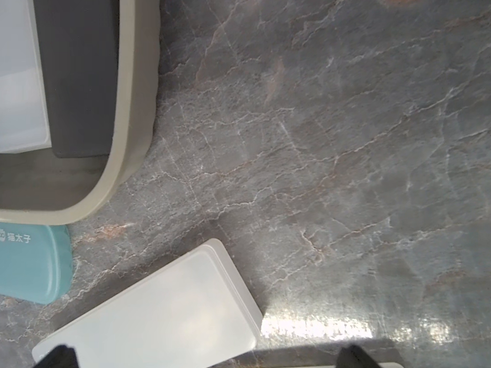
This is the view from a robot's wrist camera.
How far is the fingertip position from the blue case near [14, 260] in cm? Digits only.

23.6

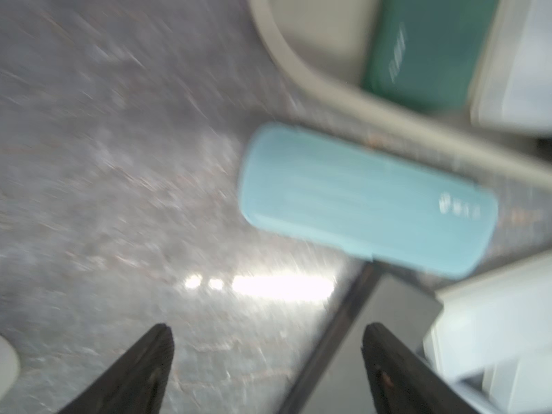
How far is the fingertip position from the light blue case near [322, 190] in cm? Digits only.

11.7

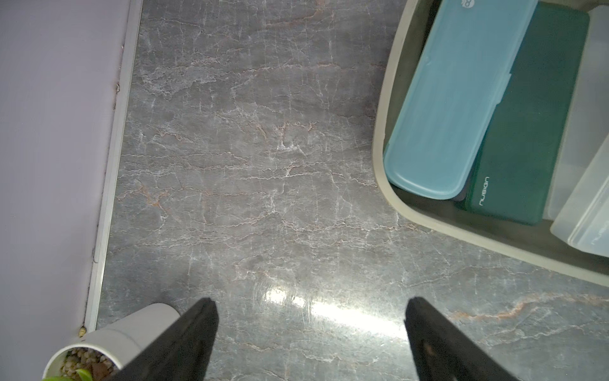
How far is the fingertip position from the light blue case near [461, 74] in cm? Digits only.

22.3

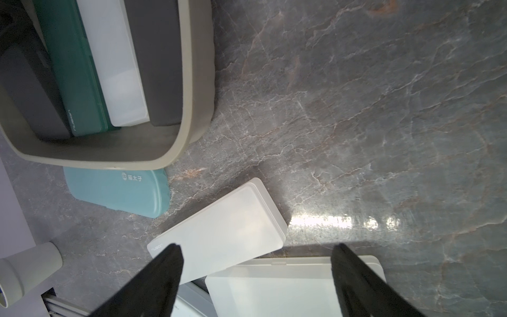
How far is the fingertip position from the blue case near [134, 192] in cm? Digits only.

22.5

